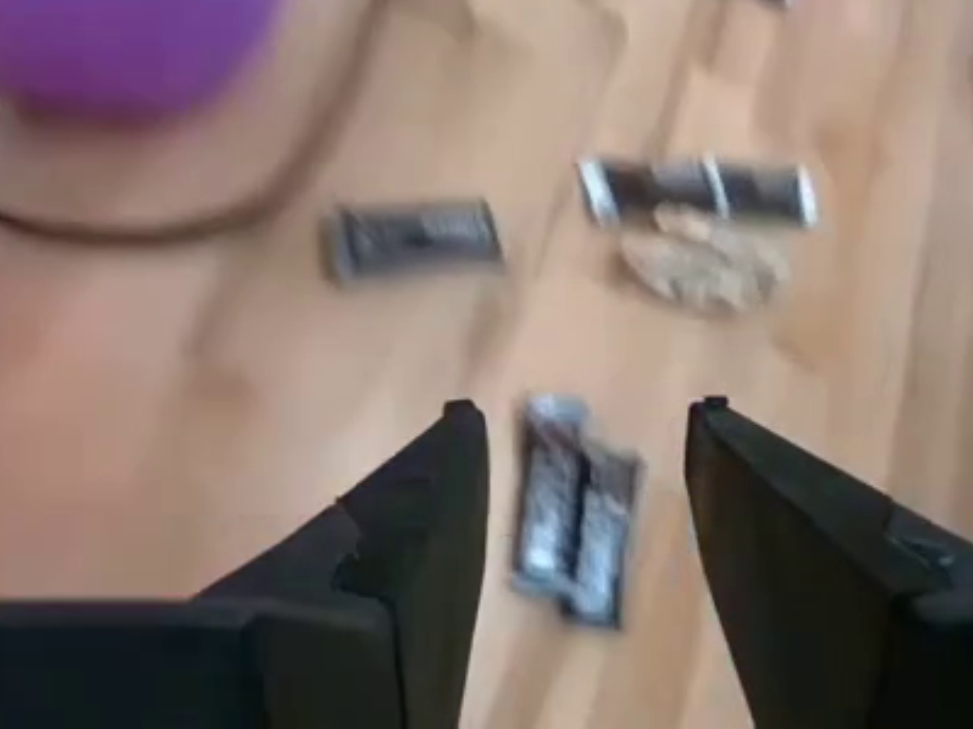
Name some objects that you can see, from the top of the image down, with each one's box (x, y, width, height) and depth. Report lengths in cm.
1. small black packet: [578, 156, 241, 71], 40.6 cm
2. small black packet: [324, 200, 178, 85], 35.2 cm
3. beige wrapped candy: [622, 210, 168, 105], 40.2 cm
4. small black packet: [512, 395, 78, 202], 36.0 cm
5. small black packet: [563, 441, 81, 188], 35.5 cm

